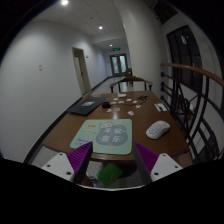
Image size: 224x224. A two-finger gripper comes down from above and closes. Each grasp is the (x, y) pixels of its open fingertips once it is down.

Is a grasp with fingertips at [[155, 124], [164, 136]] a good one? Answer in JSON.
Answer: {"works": true}

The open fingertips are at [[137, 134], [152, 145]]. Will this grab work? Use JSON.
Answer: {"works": false, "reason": "misses"}

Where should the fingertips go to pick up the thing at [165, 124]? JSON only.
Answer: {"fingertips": [[145, 129], [162, 137]]}

